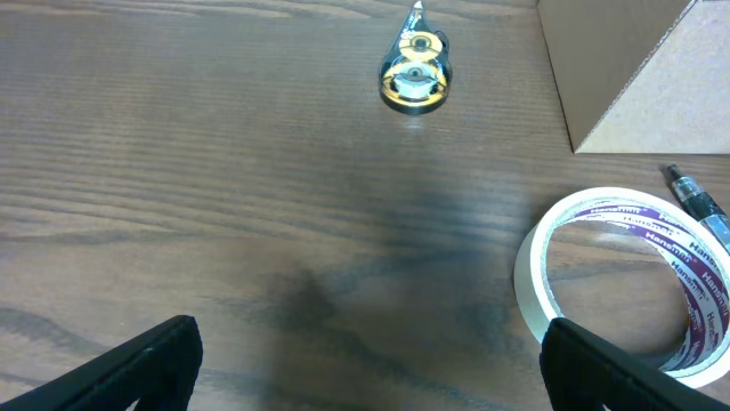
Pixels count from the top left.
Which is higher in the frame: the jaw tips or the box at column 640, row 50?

the box at column 640, row 50

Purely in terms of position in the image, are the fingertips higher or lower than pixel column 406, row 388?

higher

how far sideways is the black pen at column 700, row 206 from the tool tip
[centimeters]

right 17.5 cm

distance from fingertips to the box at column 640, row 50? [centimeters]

16.7 cm

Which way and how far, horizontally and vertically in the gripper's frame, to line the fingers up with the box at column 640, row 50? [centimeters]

right 11.8 cm; up 6.3 cm

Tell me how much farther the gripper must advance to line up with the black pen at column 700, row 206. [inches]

4.1 in

